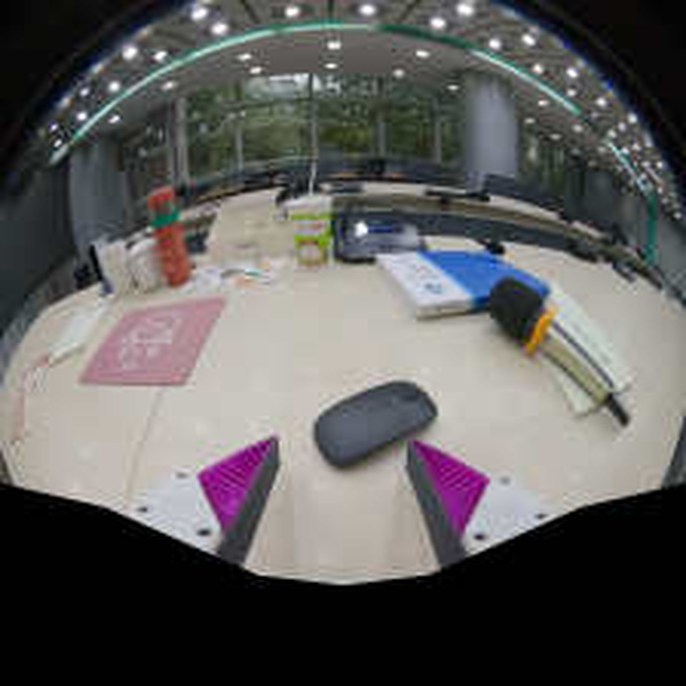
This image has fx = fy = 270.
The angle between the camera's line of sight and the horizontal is 39 degrees.
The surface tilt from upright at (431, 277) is 88 degrees.
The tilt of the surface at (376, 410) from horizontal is 5 degrees.
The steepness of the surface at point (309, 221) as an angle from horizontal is 90 degrees.
